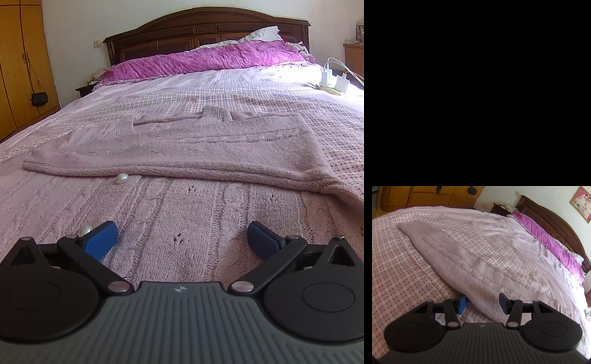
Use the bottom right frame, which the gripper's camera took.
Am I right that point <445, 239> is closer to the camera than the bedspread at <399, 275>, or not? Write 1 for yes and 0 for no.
0
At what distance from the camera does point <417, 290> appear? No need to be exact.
12 cm.
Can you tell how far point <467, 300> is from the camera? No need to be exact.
15 cm.
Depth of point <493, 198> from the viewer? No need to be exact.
187 cm.
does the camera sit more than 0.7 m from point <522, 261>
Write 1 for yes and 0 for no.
0
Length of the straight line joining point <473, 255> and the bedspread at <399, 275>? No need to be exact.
16 cm.
